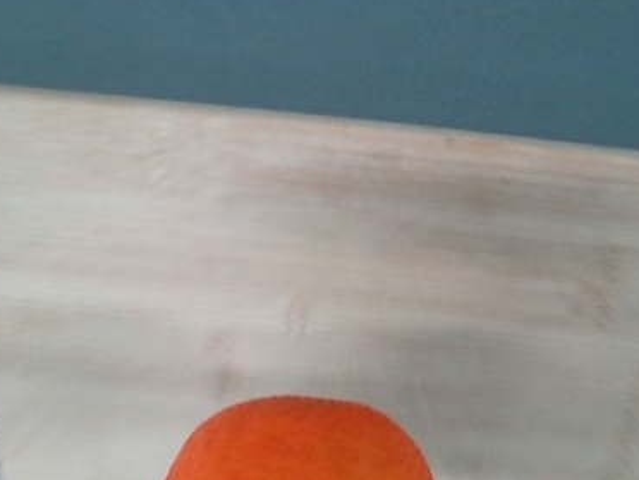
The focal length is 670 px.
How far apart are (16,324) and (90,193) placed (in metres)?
0.07

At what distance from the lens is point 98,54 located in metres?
0.27

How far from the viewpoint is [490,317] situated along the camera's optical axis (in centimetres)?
27.8

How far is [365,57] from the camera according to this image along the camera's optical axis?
26.2 cm

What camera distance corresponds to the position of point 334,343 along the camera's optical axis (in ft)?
0.95

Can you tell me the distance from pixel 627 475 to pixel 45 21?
12.56 inches

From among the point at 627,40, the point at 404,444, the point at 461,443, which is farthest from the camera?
the point at 461,443

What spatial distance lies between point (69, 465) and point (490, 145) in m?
0.25

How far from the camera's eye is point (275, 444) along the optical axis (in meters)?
0.14

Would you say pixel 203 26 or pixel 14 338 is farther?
pixel 14 338

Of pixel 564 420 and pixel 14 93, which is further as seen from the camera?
pixel 564 420

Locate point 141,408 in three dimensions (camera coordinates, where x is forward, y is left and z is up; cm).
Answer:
(31.0, 8.4, -8.0)

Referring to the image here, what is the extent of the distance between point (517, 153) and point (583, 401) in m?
0.12

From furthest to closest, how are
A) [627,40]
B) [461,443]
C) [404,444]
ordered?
[461,443] → [627,40] → [404,444]

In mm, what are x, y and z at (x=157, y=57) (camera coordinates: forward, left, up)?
(269, 63, 70)

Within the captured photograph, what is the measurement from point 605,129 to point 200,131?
0.517 feet

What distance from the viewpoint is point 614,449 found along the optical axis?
0.29 meters

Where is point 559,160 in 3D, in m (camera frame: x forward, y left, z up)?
(0.255, -0.091, 0.030)

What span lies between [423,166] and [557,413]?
0.13 metres

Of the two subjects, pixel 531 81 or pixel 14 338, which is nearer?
pixel 531 81

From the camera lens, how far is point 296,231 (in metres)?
0.27

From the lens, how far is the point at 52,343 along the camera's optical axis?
302 mm

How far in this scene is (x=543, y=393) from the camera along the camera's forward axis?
0.29 m
